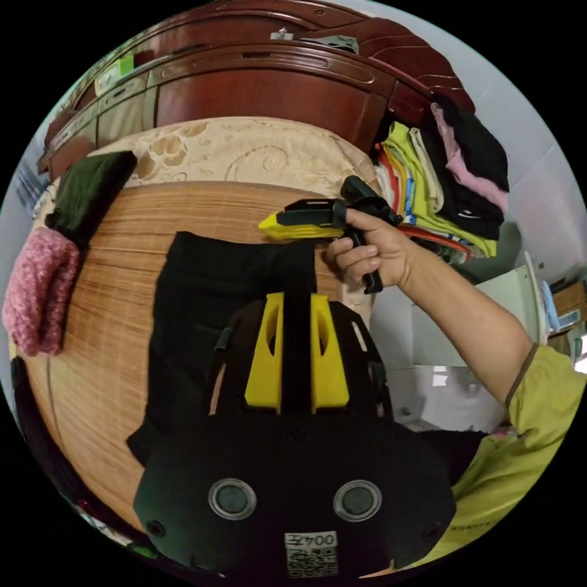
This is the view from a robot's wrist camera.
Depth-wise, which is further back, the surface at (x=401, y=318) or the surface at (x=206, y=208)? the surface at (x=401, y=318)
How far does the camera sit from the surface at (x=328, y=233)? roughly 11.3 inches
How far is it from the surface at (x=192, y=227) over to the surface at (x=401, y=318)? roughly 67.3 inches
How far away from the viewer does the surface at (x=268, y=252) sit? roughly 14.0 inches
Estimate how far the surface at (x=209, y=227) lies from the surface at (x=328, y=233) in the physical scene. roughly 10.8 inches
